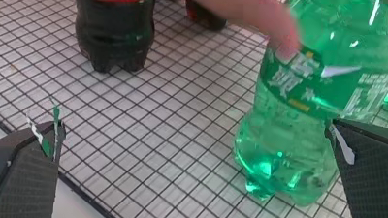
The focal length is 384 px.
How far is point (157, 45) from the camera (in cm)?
34.9
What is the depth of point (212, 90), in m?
0.313
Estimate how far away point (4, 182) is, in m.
0.067
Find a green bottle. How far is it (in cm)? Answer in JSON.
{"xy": [321, 87], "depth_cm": 17.0}
